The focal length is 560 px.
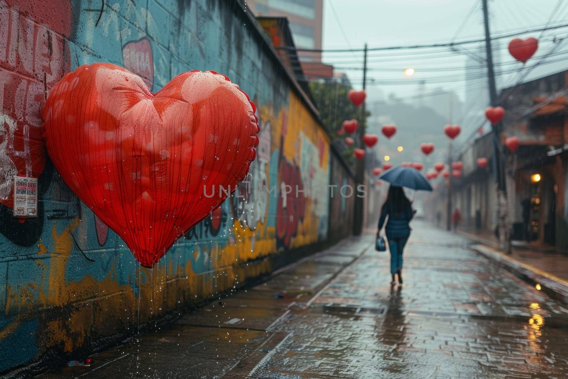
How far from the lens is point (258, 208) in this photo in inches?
388

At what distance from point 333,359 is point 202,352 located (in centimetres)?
113

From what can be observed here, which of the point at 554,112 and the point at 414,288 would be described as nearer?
the point at 414,288

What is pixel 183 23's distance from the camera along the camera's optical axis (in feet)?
21.1

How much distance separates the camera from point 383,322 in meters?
6.42

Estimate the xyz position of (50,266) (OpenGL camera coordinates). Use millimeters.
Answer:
(-1715, -564, -4105)

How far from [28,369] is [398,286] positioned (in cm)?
676

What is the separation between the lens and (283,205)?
1197cm

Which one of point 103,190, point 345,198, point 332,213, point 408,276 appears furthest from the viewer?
point 345,198

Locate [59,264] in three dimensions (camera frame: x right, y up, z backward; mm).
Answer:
(-1696, -568, -4207)

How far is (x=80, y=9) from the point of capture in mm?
4414

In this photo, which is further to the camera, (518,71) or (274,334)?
(518,71)

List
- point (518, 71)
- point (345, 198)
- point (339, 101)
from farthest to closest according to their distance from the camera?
1. point (339, 101)
2. point (345, 198)
3. point (518, 71)

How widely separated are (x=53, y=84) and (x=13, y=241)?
118 cm

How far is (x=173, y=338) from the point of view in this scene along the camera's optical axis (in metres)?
5.36

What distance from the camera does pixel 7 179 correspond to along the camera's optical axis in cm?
364

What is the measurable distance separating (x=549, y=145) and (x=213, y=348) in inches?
1008

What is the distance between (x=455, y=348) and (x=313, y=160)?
438 inches

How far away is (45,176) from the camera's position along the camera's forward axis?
401cm

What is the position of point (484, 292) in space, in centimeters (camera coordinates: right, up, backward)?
(330, -170, -920)

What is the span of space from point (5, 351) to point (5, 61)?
1.88 m

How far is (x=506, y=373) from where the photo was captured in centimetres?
450

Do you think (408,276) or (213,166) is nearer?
(213,166)
